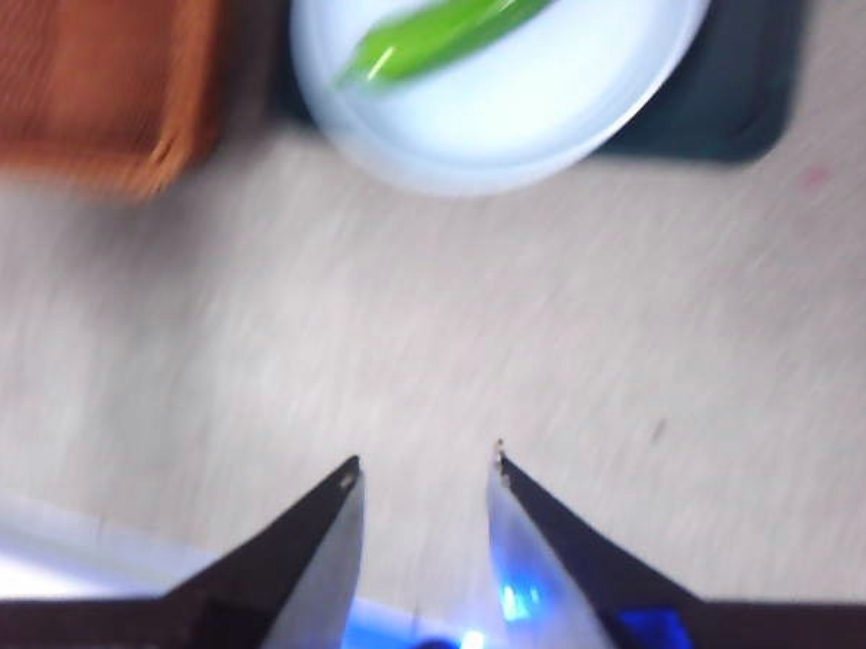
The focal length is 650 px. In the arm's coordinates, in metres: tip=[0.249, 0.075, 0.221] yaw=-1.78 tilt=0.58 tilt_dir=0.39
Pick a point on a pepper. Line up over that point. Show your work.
Pepper: at (446, 32)
Spot straight below the gripper: (576, 450)
Gap right in the picture ≈ -0.053 m
Gap up in the picture ≈ 0.198 m
Picture right, in the arm's axes = (cos(yaw), sin(yaw)) = (cos(-1.78), sin(-1.78)) = (-0.208, -0.978)
Picture up, in the arm's axes = (-sin(yaw), cos(yaw)) = (0.978, -0.208)
Move = gap right × picture right + gap up × picture up = -0.053 × (-0.208, -0.978) + 0.198 × (0.978, -0.208) = (0.205, 0.011) m
Target = tip + move = (0.249, 0.075) + (0.205, 0.011) = (0.454, 0.086) m
Length of the move = √(0.205² + 0.011²) = 0.205 m
Lined up to begin with (within 0.02 m)? 0.205 ≥ 0.02, so no
